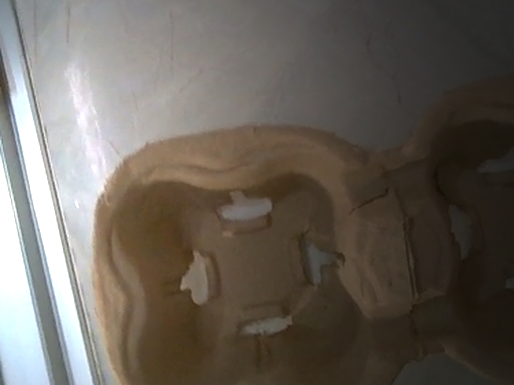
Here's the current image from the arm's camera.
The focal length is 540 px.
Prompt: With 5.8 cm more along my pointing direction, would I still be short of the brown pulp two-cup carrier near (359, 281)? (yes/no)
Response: yes

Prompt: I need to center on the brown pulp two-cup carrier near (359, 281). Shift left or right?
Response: right

